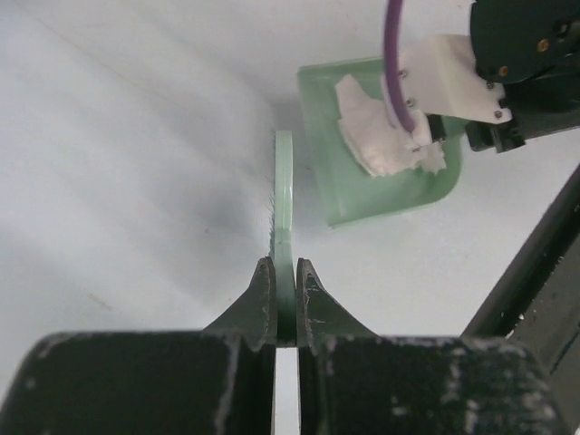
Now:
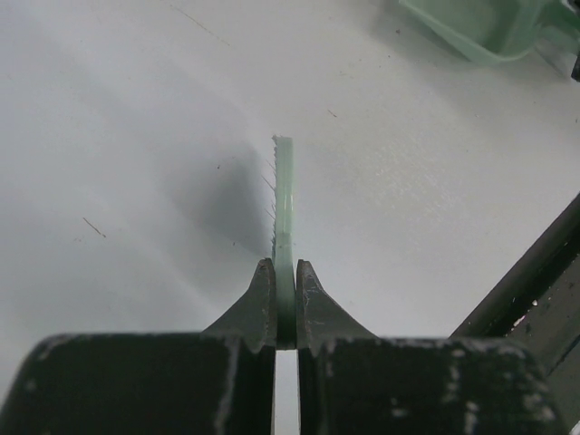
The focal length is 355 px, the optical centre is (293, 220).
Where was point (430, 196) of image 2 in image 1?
[406, 230]
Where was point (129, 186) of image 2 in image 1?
[126, 261]
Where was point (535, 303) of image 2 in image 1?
[521, 317]
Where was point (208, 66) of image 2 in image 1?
[185, 141]
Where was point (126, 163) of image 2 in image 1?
[121, 240]
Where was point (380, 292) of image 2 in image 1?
[372, 327]
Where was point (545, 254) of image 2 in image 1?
[525, 268]
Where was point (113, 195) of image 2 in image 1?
[113, 271]
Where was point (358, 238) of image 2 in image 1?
[344, 280]
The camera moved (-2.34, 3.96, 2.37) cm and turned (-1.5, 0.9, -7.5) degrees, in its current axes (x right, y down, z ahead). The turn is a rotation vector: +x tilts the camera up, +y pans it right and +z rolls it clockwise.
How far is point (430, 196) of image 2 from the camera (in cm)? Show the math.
In image 1: (406, 230)
Lens distortion: small
Corrected for the turn = (406, 230) rotated by (1.5, -0.9, 7.5) degrees = (398, 235)
Disparity in y = 235 - 196 = 39 px
Pixels from centre = 235 - 220 = 15 px
Depth = (focal length · move down - pixels from centre · move ahead) / disparity = (355 · 3.96 - 15 · 2.37) / 39 = (1405.8 - 35.55) / 39 = 1370.25 / 39 = 35.1 cm
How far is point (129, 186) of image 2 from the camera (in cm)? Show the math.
In image 1: (126, 261)
Lens distortion: small
Corrected for the turn = (126, 261) rotated by (1.5, -0.9, 7.5) degrees = (116, 229)
Disparity in y = 229 - 186 = 43 px
Pixels from centre = 229 - 220 = 9 px
Depth = (focal length · move down - pixels from centre · move ahead) / disparity = (355 · 3.96 - 9 · 2.37) / 43 = (1405.8 - 21.33) / 43 = 1384.47 / 43 = 32.2 cm
